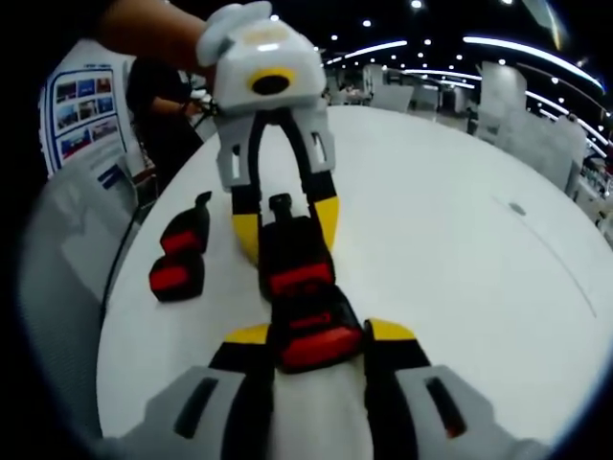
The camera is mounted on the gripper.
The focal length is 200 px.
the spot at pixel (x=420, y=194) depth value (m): 0.252
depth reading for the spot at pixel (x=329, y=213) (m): 0.162
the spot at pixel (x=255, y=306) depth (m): 0.143
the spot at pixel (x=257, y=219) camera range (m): 0.152
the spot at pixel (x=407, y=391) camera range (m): 0.043
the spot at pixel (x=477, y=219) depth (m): 0.199
